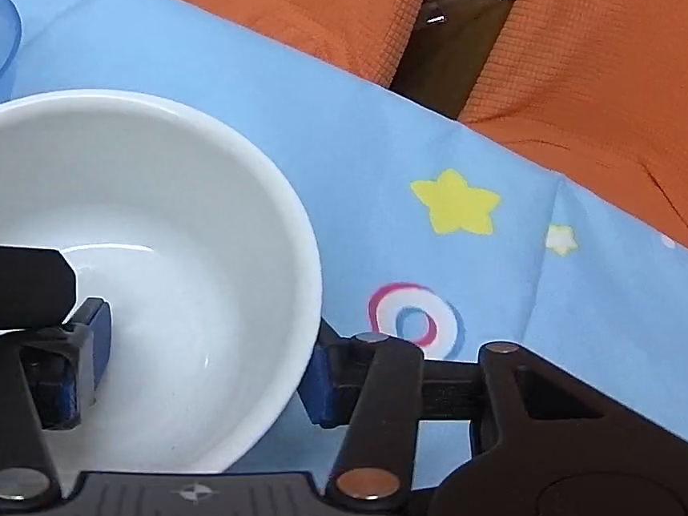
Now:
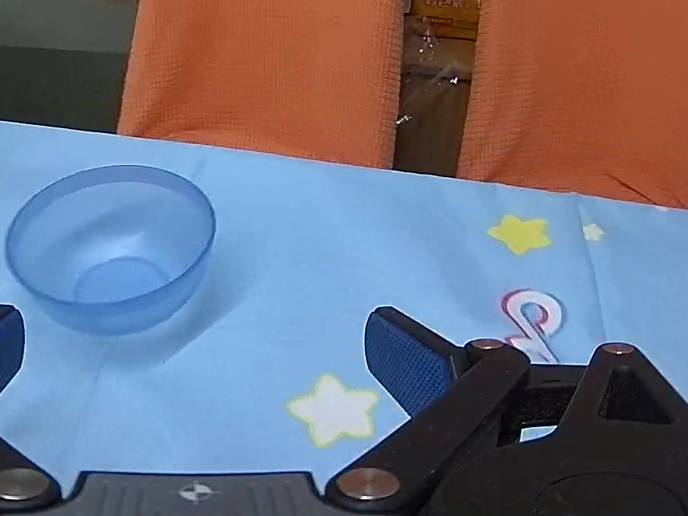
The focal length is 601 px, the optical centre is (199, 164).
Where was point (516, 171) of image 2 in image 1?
[538, 117]
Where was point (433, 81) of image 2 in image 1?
out of view
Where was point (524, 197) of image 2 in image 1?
[486, 156]
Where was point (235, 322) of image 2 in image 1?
hidden
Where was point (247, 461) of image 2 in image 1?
out of view
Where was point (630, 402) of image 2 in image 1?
on the gripper
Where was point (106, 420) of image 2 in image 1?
out of view
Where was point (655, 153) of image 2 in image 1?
out of view
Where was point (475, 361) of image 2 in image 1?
on the gripper
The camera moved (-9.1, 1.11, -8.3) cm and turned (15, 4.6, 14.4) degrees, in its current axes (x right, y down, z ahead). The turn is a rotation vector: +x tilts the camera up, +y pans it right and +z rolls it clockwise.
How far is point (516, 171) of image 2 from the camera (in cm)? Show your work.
Same point in image 1: (538, 117)
Lens distortion: too large to triangulate
Depth ≈ 72.6 cm
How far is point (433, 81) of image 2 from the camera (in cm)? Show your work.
Same point in image 1: out of view, so can't triangulate
Depth ≈ 93.8 cm
